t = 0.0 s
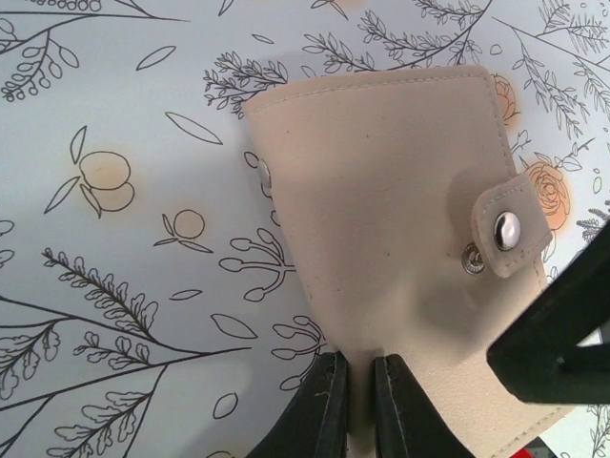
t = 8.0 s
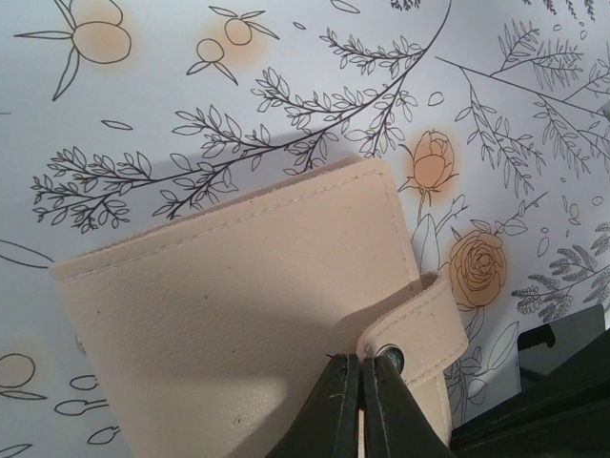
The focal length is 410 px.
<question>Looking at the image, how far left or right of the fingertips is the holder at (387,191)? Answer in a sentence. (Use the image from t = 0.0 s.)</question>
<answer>It's 0.006 meters right.</answer>
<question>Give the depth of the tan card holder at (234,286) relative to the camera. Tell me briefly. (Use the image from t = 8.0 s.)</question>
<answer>Roughly 0.090 meters.</answer>
